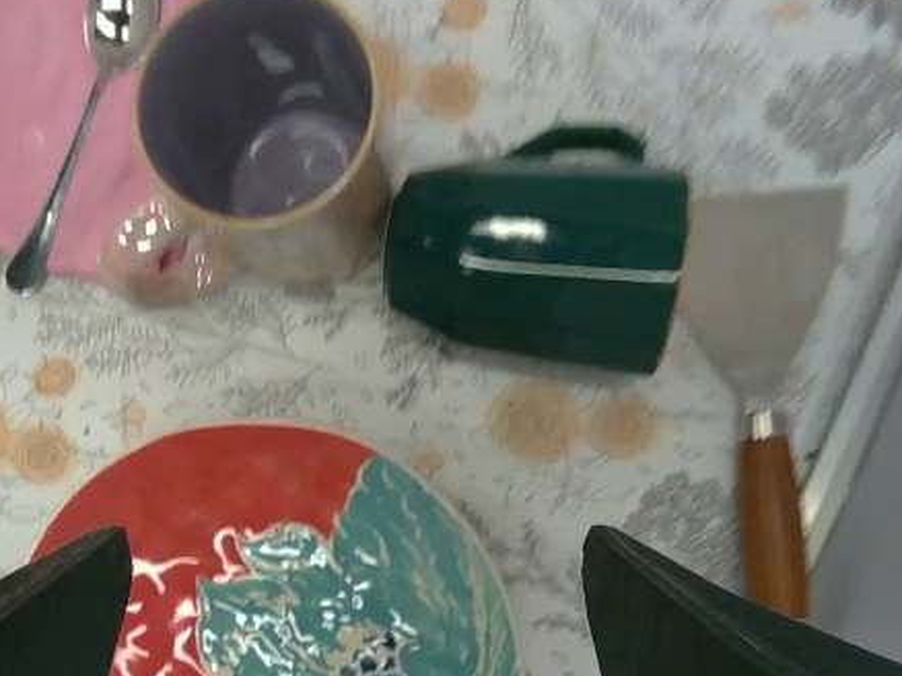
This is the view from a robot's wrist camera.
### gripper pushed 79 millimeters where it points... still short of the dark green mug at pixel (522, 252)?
yes

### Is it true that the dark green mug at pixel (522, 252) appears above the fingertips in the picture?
yes

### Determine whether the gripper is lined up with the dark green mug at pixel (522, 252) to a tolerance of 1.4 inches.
no

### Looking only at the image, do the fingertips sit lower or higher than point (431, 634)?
higher

